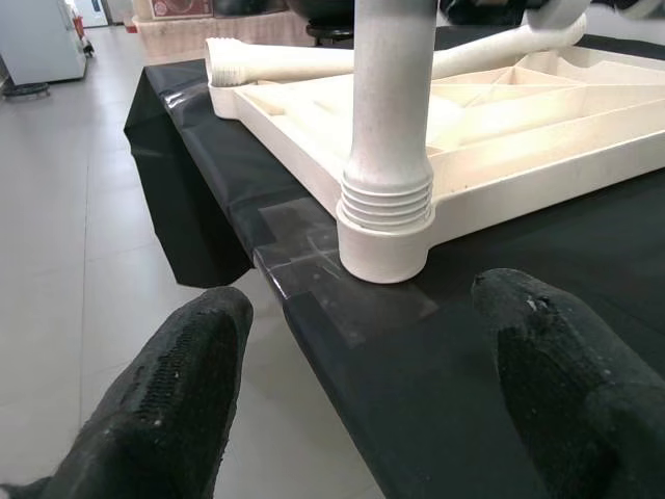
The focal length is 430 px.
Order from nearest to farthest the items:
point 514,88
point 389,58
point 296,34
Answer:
1. point 389,58
2. point 514,88
3. point 296,34

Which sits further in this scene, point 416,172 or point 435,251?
point 435,251

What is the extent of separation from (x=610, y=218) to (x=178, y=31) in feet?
3.914

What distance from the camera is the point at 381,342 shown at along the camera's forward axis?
209 mm

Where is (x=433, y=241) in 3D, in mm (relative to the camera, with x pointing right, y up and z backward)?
(59, 5, -250)

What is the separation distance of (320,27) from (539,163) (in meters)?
0.957

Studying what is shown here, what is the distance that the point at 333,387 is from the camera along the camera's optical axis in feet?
0.631

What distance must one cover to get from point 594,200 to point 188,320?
303mm

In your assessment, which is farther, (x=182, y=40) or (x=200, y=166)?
(x=182, y=40)

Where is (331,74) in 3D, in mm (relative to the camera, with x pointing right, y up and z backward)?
(-3, 189, -448)

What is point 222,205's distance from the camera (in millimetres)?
319

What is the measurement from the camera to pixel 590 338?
0.066m

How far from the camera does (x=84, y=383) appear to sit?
0.946 metres

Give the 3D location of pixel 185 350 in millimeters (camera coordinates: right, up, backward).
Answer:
(-26, -17, -72)

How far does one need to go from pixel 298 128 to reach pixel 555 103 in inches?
8.37

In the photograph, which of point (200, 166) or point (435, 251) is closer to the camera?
point (435, 251)

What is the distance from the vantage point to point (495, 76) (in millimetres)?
439

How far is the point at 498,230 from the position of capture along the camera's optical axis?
0.870 ft

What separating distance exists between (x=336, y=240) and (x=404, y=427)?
129mm

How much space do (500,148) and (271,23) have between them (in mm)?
1147

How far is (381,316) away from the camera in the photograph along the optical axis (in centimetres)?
22.2

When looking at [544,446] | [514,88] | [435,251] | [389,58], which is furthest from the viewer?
[514,88]

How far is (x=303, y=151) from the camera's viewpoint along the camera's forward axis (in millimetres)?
290
